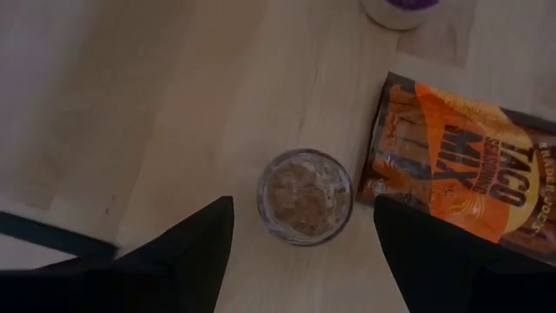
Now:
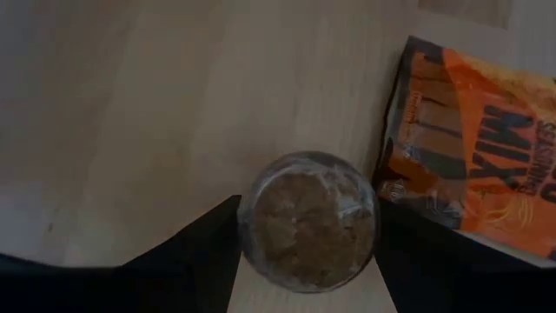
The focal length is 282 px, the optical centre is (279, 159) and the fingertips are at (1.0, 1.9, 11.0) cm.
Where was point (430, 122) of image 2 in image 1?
[404, 136]
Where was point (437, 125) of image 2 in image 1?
[409, 138]
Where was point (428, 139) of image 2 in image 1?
[402, 149]
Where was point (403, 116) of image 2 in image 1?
[383, 131]
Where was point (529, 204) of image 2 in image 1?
[481, 200]
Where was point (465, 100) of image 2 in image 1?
[431, 120]
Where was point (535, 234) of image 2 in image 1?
[486, 224]
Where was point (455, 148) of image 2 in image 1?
[423, 156]
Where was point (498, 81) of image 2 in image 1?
[456, 106]
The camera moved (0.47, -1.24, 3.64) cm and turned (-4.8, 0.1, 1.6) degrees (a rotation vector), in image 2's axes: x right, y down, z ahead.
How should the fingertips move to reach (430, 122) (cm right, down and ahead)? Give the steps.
Same point in image 1: (404, 136)
Lens distortion: small
Without the rotation = (404, 136) rotated by (4.8, -0.1, -1.6) degrees = (404, 108)
Parallax in x = 404 - 430 = -26 px
Pixels from centre = 404 - 279 = 125 px
Depth = (focal length * move right - pixels from centre * move ahead) / parallax = (282 * 0.47 - 125 * 3.64) / (-26) = (132.54 - 455) / (-26) = -322.46 / (-26) = 12.4 cm
Right of the camera = (x - centre x) * depth / focal length = (430 - 279) * 12.4 / 282 = 6.6 cm
Down from the camera = (y - centre y) * depth / focal length = (122 - 159) * 12.4 / 282 = -1.6 cm
Offset = (right, down, depth) - fingertips = (6.6, -1.6, 12.4) - (1.0, 1.9, 11.0) = (5.6, -3.5, 1.4) cm
If I closed now, would that point be between the fingertips? no
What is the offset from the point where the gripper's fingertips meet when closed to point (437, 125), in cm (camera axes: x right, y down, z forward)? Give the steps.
Same point in image 1: (409, 138)
Lens distortion: small
Without the rotation = (409, 138) rotated by (4.8, -0.1, -1.6) degrees = (409, 110)
Parallax in x = 409 - 437 = -28 px
Pixels from centre = 409 - 279 = 130 px
Depth = (focal length * move right - pixels from centre * move ahead) / parallax = (282 * 0.47 - 130 * 3.64) / (-28) = (132.54 - 473.2) / (-28) = -340.66 / (-28) = 12.2 cm
Right of the camera = (x - centre x) * depth / focal length = (437 - 279) * 12.2 / 282 = 6.8 cm
Down from the camera = (y - centre y) * depth / focal length = (125 - 159) * 12.2 / 282 = -1.5 cm
Offset = (right, down, depth) - fingertips = (6.8, -1.5, 12.2) - (1.0, 1.9, 11.0) = (5.8, -3.4, 1.2) cm
If I closed now, would that point be between the fingertips? no
